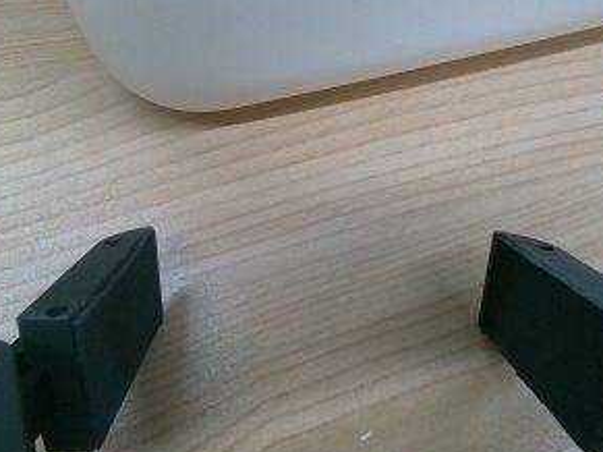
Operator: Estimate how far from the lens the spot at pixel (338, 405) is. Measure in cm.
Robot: 9.4 cm.
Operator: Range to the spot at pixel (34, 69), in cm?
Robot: 13.9 cm.
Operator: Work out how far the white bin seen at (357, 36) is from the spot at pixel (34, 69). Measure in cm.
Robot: 10.2 cm.
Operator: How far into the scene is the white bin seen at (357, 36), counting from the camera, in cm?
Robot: 11.3 cm.
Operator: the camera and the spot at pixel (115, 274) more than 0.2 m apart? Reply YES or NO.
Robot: NO.
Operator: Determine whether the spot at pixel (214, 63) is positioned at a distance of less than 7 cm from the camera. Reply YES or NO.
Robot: NO.
